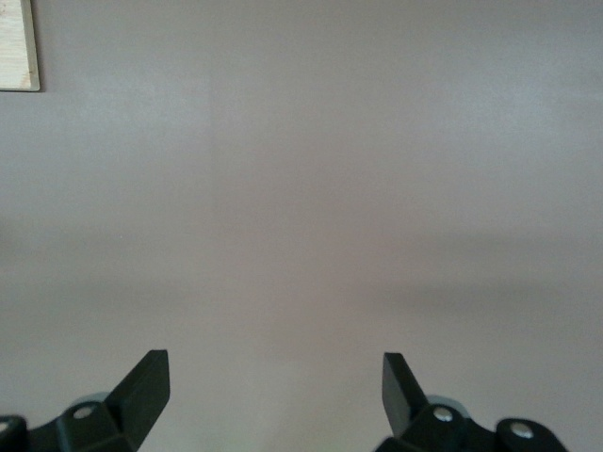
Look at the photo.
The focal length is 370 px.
The surface at column 472, row 428 is at a depth of 0.102 m.
The straight-line distance between the surface at column 358, row 217 and the surface at column 569, row 320 is 0.356 m.
The range from the camera to the surface at column 114, row 390 is 0.118 m.
